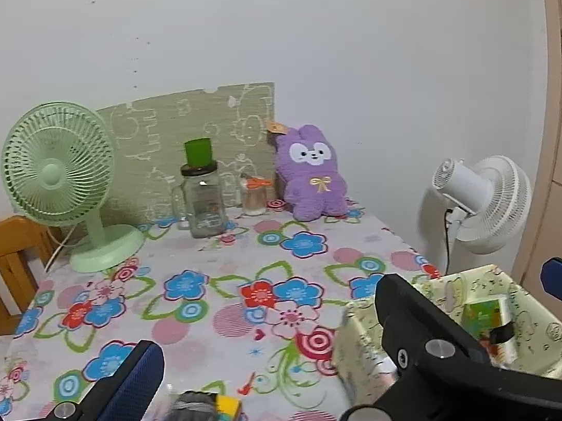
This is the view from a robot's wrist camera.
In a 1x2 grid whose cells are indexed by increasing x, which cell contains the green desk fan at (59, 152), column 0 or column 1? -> column 0
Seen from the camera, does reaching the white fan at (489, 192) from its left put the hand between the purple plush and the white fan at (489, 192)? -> yes
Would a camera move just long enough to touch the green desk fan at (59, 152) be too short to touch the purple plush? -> yes
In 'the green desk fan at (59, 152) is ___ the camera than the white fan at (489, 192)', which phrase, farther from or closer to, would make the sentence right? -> closer to
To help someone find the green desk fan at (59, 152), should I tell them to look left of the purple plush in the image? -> yes
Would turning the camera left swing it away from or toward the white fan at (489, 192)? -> away from
